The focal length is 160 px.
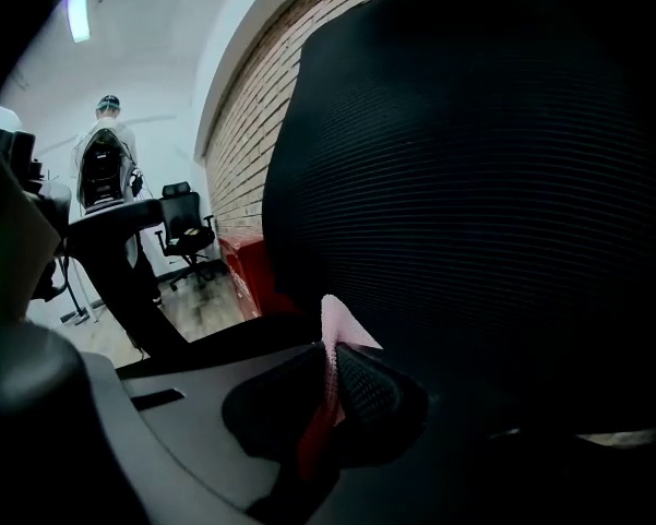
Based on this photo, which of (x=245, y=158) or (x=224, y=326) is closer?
(x=245, y=158)

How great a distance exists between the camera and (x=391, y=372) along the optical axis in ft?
0.20

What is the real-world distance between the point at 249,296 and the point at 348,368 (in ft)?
1.32

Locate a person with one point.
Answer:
(128, 143)

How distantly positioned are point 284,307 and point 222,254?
1881mm

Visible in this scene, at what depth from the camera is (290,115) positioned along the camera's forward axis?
5.85 inches

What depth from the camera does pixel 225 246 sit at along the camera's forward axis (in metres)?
0.47

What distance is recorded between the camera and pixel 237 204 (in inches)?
36.61

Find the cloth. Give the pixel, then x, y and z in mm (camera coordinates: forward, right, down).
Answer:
(335, 327), at (114, 5, 47)

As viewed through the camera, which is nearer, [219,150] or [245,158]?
[245,158]

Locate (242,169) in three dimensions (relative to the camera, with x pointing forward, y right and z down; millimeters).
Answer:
(748, -451, -489)

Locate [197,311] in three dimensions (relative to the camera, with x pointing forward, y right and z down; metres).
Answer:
(1.024, -0.981, 0.368)

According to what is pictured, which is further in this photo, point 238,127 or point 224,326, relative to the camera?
point 224,326

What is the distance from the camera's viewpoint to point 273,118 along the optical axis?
459 mm

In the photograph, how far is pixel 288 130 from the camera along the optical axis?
152 millimetres

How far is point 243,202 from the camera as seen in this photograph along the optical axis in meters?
0.83

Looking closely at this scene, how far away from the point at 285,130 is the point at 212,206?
211.9cm

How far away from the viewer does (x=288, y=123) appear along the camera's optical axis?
0.15 meters

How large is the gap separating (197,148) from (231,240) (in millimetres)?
1890
